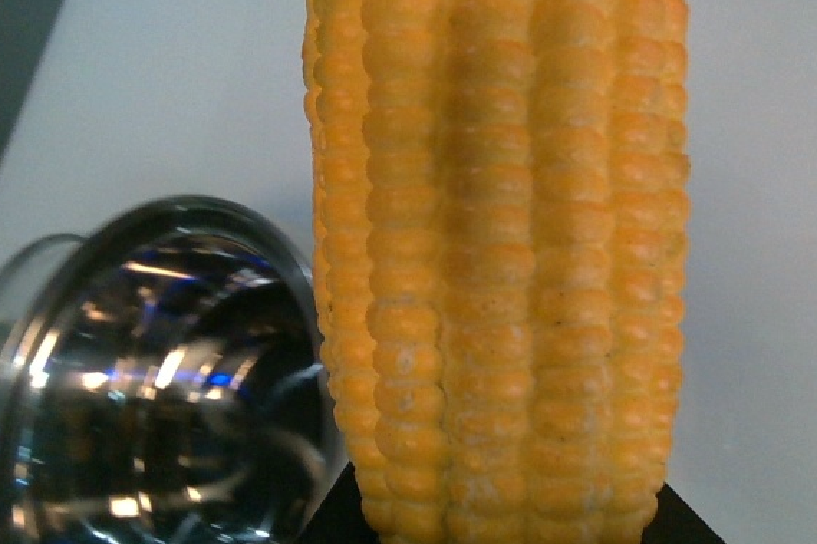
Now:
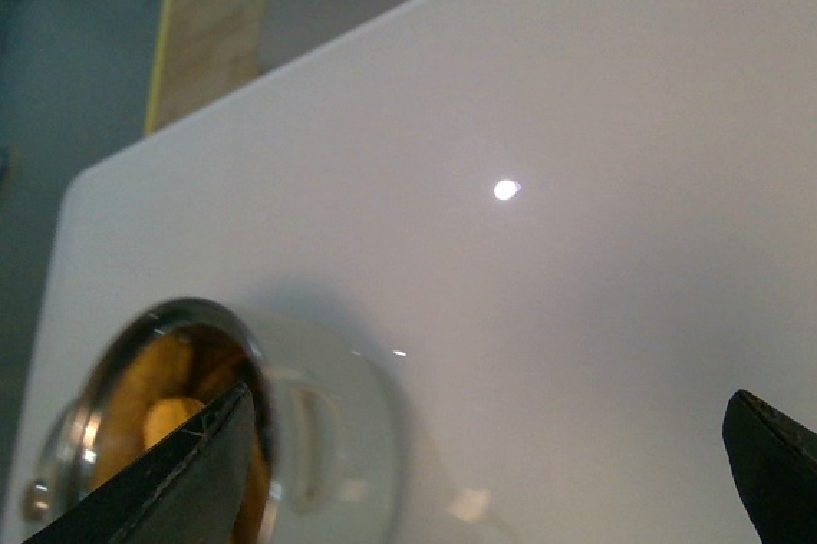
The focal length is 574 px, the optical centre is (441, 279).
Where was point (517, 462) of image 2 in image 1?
out of view
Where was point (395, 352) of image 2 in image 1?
hidden
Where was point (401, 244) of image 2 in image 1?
hidden
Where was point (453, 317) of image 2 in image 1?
hidden
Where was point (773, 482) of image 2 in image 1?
on the gripper
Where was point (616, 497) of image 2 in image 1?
out of view
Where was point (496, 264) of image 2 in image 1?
hidden
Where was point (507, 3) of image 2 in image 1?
out of view
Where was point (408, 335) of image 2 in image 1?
hidden
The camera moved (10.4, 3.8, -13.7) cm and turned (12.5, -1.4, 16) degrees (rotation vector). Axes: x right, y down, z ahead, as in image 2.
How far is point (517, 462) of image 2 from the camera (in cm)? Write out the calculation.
Same point in image 1: out of view, so can't triangulate
Depth ≈ 40.6 cm
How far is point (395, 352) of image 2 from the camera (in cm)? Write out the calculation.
Same point in image 1: hidden, so can't triangulate
Depth ≈ 48.3 cm
